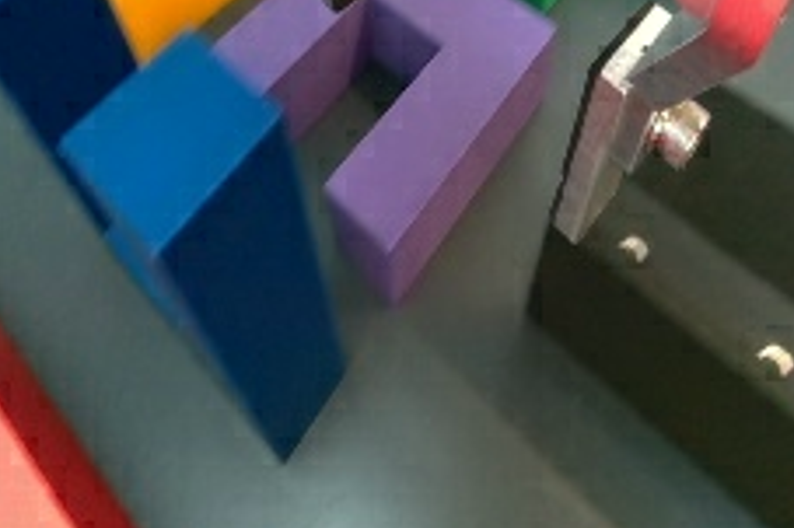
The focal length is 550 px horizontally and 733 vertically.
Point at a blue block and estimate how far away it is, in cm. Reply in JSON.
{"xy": [194, 176], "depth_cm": 9.8}
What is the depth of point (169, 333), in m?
0.192
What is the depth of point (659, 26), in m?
0.110
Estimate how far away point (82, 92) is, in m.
0.146
